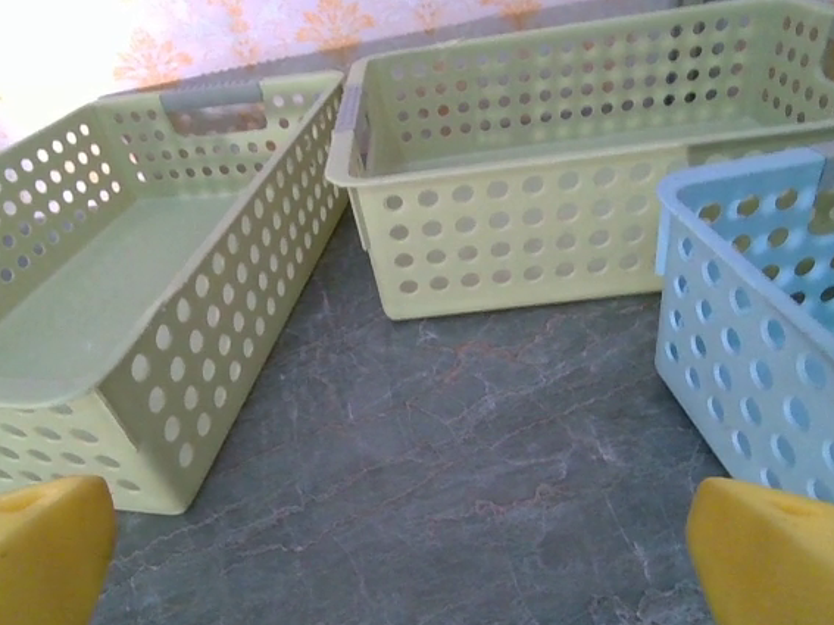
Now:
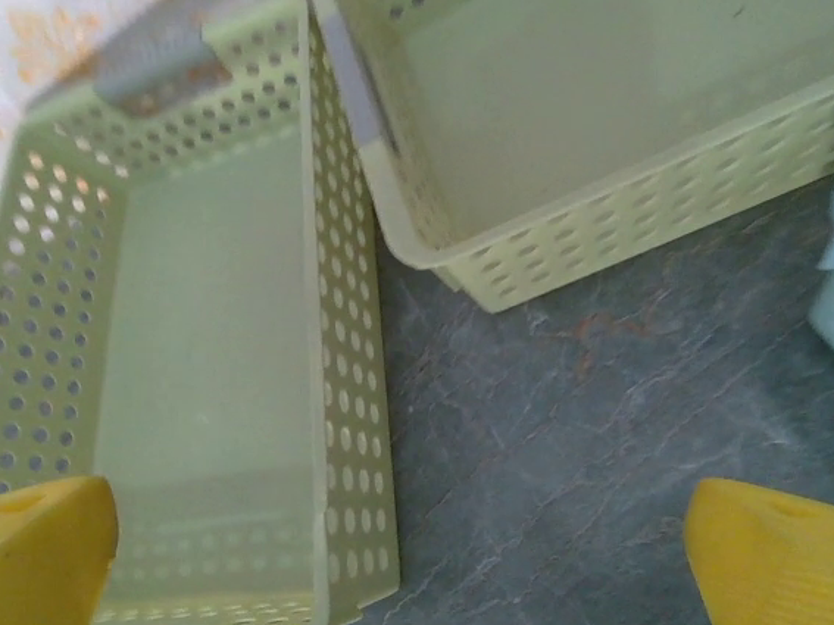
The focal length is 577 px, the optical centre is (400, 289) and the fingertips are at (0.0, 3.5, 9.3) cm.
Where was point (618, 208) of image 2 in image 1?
[512, 213]
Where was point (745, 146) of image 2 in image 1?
[617, 190]
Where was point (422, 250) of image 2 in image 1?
[345, 176]
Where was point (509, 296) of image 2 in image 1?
[409, 297]
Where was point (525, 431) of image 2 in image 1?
[378, 410]
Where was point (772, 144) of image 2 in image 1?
[640, 205]
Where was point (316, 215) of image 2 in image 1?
[267, 184]
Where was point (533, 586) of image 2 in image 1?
[322, 538]
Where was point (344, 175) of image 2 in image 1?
[316, 193]
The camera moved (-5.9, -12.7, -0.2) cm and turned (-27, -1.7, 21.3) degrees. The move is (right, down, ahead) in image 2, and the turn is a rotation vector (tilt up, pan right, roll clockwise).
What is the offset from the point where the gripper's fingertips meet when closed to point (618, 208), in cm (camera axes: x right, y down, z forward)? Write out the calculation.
In image 1: (512, 213)
Lens distortion: small
Without the rotation = (512, 213) rotated by (27, 1.7, -21.3) degrees = (455, -154)
Shift in y = -154 − 208 = -362 px
Pixels from centre = -154 − 289 = -443 px
Depth = (focal length × move down − pixels from centre × move ahead) ÷ shift = (577 × (-12.7) − (-443) × (-0.2)) ÷ (-362) = (-7327.9 − 88.6) ÷ (-362) = -7416.5 ÷ (-362) = 20.5 cm
Right of the camera = (x − centre x) × depth ÷ focal length = (618 − 400) × 20.5 ÷ 577 = 7.7 cm
Down from the camera = (y − centre y) × depth ÷ focal length = (208 − 289) × 20.5 ÷ 577 = -2.9 cm
From the fingertips = (right, down, depth) − fingertips = (7.7, -2.9, 20.5) − (0.0, 3.5, 9.3) = (7.7, -6.4, 11.2) cm
Between the fingers? no
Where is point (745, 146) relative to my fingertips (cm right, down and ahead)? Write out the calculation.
In image 1: (617, 190)
Lens distortion: small
Without the rotation = (617, 190) rotated by (27, 1.7, -21.3) degrees = (573, -247)
Shift in y = -247 − 146 = -393 px
Pixels from centre = -247 − 289 = -536 px
Depth = (focal length × move down − pixels from centre × move ahead) ÷ shift = (577 × (-12.7) − (-536) × (-0.2)) ÷ (-393) = (-7327.9 − 107.2) ÷ (-393) = -7435.1 ÷ (-393) = 18.9 cm
Right of the camera = (x − centre x) × depth ÷ focal length = (745 − 400) × 18.9 ÷ 577 = 11.3 cm
Down from the camera = (y − centre y) × depth ÷ focal length = (146 − 289) × 18.9 ÷ 577 = -4.7 cm
From the fingertips = (right, down, depth) − fingertips = (11.3, -4.7, 18.9) − (0.0, 3.5, 9.3) = (11.3, -8.2, 9.6) cm
Between the fingers? no
